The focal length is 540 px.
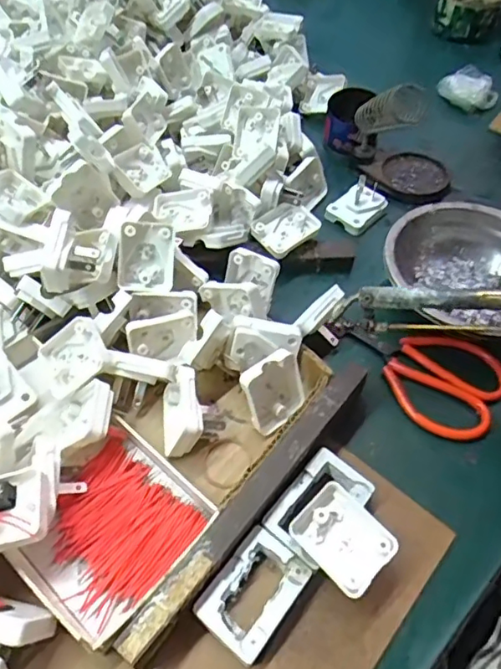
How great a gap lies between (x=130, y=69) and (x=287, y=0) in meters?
0.341

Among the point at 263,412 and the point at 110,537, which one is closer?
the point at 110,537

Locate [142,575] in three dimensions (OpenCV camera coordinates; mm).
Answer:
(-60, 132, 306)

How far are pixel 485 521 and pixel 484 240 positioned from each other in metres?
0.210

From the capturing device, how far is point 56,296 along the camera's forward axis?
0.372 m

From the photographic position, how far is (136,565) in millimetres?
309

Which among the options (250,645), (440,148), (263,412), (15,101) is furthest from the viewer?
(440,148)

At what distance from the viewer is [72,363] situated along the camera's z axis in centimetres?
35.9

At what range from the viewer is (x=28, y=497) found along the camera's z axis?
29.3 cm

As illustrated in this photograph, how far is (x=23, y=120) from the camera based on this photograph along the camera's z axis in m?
0.405

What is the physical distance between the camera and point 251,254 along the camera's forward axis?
404mm

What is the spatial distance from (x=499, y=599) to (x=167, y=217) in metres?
0.349

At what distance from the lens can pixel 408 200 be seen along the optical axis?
19.19 inches

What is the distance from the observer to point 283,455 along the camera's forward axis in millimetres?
326

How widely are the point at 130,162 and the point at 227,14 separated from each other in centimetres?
29.2

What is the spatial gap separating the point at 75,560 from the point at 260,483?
114 millimetres

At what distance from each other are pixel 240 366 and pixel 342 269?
137mm

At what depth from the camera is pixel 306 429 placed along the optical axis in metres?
0.335

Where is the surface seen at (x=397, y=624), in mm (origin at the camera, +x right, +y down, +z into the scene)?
(78, 154, 303)

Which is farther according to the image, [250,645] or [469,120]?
[469,120]

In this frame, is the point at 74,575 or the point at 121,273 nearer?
the point at 74,575

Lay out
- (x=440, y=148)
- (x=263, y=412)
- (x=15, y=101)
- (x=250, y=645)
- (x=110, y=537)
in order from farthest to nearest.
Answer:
(x=440, y=148), (x=15, y=101), (x=263, y=412), (x=110, y=537), (x=250, y=645)

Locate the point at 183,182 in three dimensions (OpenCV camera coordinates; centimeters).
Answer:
(-5.6, -12.7, 44.7)
